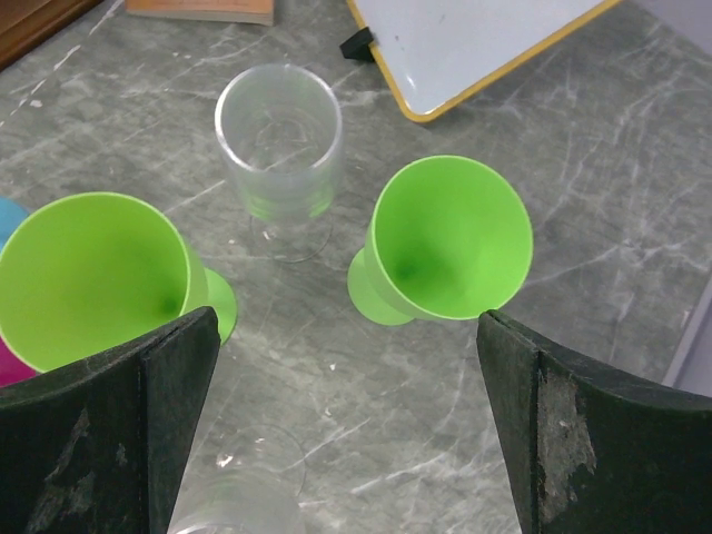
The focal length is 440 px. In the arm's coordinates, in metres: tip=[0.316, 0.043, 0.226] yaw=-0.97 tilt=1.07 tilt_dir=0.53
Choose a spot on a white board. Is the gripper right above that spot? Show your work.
White board: pixel (438, 50)
Where the gripper would land: (328, 331)
Error right in the image ≈ 0.086 m
Error up in the image ≈ 0.231 m
Image right, in the arm's axes = (cos(yaw), sin(yaw)) = (cos(-0.97), sin(-0.97)) = (0.565, -0.825)
Image up, in the arm's axes = (-sin(yaw), cos(yaw)) = (0.825, 0.565)
Move = error right * image right + error up * image up = 0.086 * (0.565, -0.825) + 0.231 * (0.825, 0.565) = (0.239, 0.060) m
New position = tip + move = (0.316, 0.043) + (0.239, 0.060) = (0.555, 0.103) m
Distance to move = sqrt(0.239^2 + 0.060^2) = 0.246 m
Lined up (within 0.02 m)? 0.246 >= 0.02, so no
